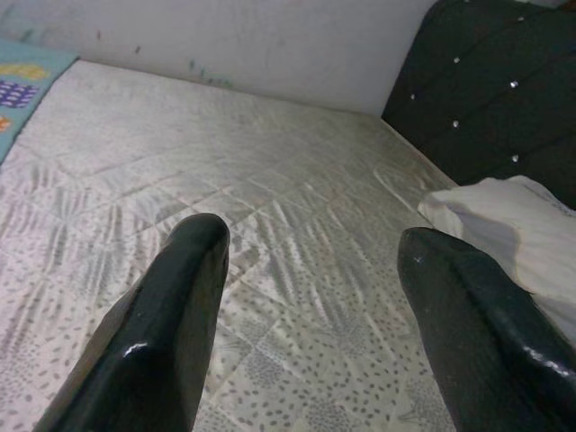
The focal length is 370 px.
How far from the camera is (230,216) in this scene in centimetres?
74.4

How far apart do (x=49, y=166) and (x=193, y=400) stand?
795mm

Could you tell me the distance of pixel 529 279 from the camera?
0.741m

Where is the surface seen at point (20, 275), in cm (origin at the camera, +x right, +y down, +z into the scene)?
(-37.3, 8.2, 49.8)

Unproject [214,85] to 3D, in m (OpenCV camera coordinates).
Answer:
(-0.298, -0.502, 1.398)

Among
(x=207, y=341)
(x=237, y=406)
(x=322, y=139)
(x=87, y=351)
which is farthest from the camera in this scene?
(x=322, y=139)

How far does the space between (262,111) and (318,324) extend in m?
0.923

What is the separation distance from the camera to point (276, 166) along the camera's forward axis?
3.230 ft

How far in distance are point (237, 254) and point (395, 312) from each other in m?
0.302

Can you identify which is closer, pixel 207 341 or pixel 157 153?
pixel 207 341

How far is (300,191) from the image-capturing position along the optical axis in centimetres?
91.0

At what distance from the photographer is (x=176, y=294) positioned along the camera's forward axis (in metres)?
0.066

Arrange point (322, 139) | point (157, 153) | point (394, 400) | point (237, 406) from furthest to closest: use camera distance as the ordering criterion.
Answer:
point (322, 139), point (157, 153), point (394, 400), point (237, 406)

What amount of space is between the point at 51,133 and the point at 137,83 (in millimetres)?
455

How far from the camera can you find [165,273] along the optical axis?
0.071 meters

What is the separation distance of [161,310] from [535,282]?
848mm

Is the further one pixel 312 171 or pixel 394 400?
pixel 312 171

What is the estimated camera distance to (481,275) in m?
0.072

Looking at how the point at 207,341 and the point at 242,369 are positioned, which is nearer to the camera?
the point at 207,341

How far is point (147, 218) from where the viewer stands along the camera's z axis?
667mm

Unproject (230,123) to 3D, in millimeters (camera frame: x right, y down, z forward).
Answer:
(-190, -285, 1130)

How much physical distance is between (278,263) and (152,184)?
316 mm

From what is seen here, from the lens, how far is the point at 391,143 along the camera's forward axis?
1.420m
